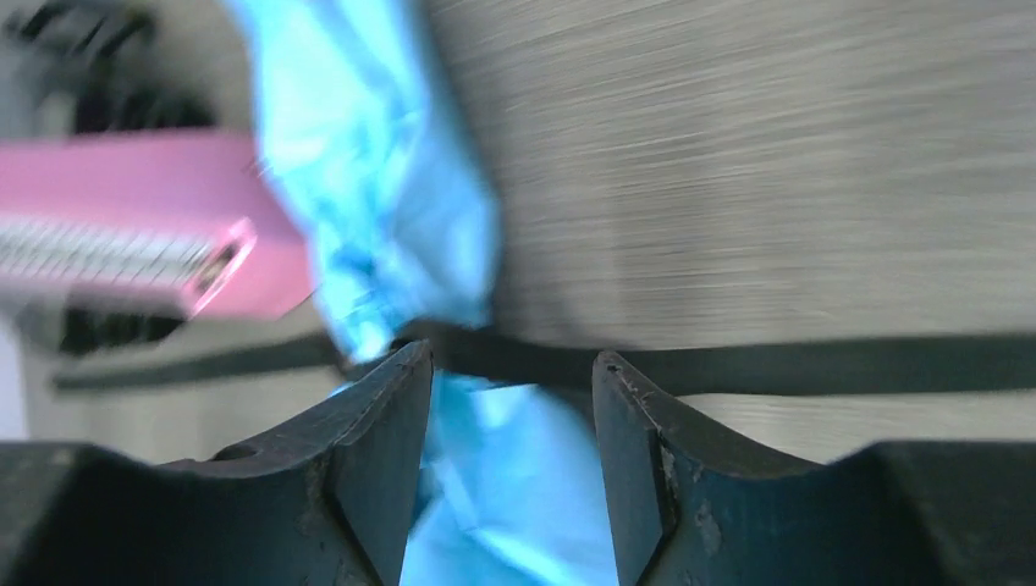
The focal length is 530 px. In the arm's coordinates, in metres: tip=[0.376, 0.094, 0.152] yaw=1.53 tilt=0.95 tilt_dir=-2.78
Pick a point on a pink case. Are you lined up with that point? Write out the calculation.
Pink case: pixel (145, 225)
Where the gripper would land if it went straight down: (643, 319)
Offset right in the picture ≈ -0.234 m
Offset up in the picture ≈ 0.047 m
Picture right, in the arm's axes = (cos(yaw), sin(yaw)) = (cos(1.53), sin(1.53)) = (0.041, 0.999)
Picture up, in the arm's axes = (-sin(yaw), cos(yaw)) = (-0.999, 0.041)
Move = offset right · picture right + offset up · picture up = -0.234 · (0.041, 0.999) + 0.047 · (-0.999, 0.041) = (-0.057, -0.232) m
New position = tip + move = (0.376, 0.094) + (-0.057, -0.232) = (0.319, -0.138) m
Distance to move = √((-0.057)² + (-0.232)²) = 0.239 m
Lined up (within 0.02 m)? 0.239 ≥ 0.02, so no
